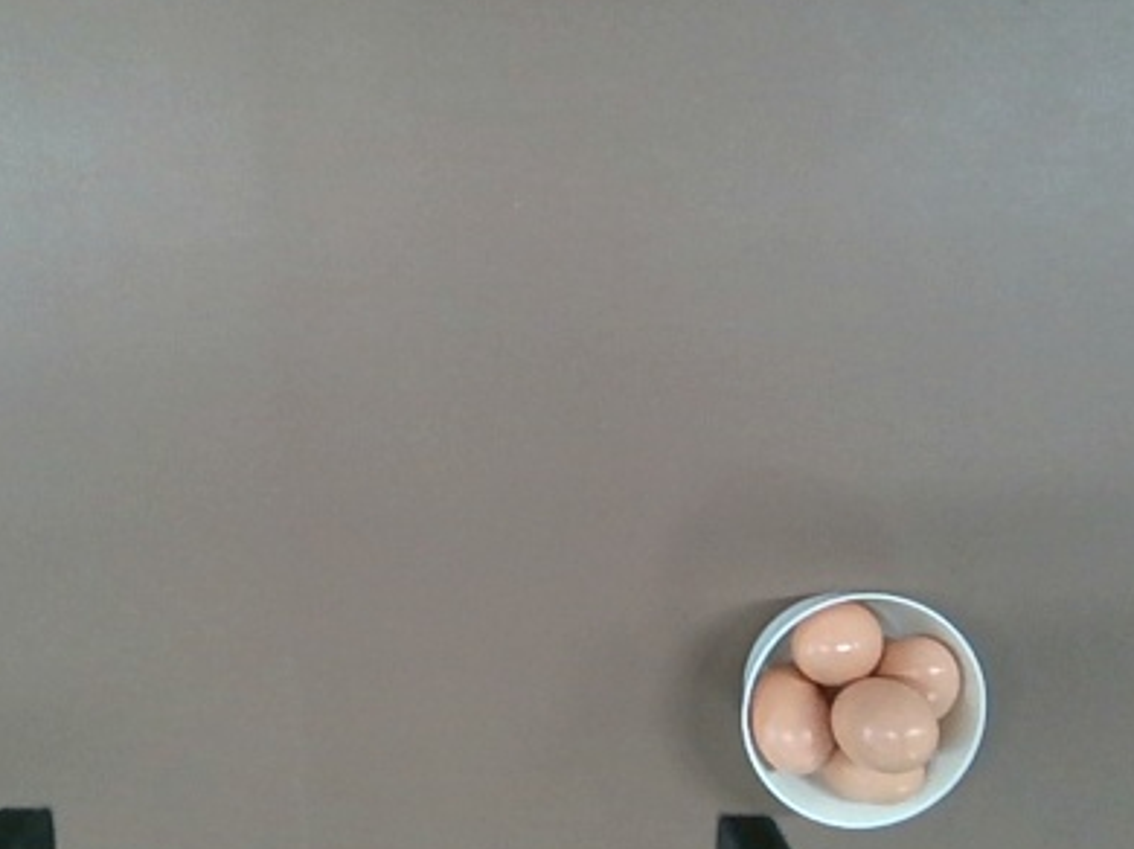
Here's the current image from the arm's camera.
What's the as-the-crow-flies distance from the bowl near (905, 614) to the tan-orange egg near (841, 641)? 4.4 cm
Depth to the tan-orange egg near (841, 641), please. 53.7 cm
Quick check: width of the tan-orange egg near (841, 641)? 4.4 cm
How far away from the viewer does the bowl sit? 55.7 cm
